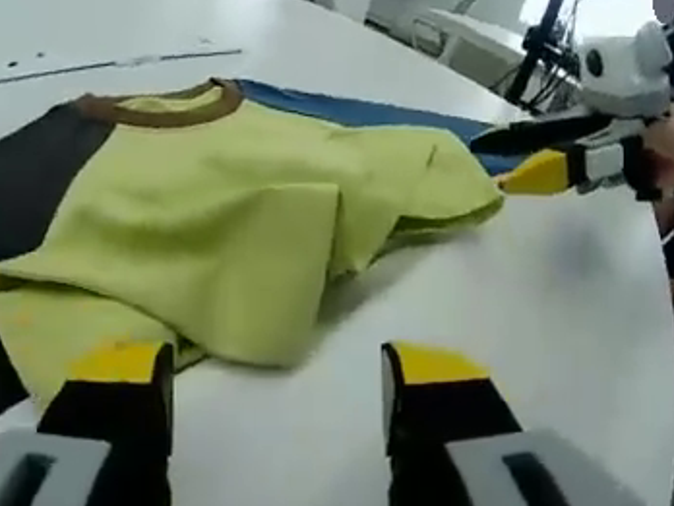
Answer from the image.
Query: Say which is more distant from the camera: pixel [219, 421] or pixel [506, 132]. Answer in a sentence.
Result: The farther one is pixel [506, 132].
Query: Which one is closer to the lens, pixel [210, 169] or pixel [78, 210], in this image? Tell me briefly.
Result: Pixel [78, 210].
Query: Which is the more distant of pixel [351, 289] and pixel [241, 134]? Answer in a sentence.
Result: Pixel [241, 134] sits farther back.
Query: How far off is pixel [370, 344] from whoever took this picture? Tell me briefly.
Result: Looks like 191 millimetres.
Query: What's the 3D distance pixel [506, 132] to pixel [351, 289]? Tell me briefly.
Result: roughly 213 millimetres
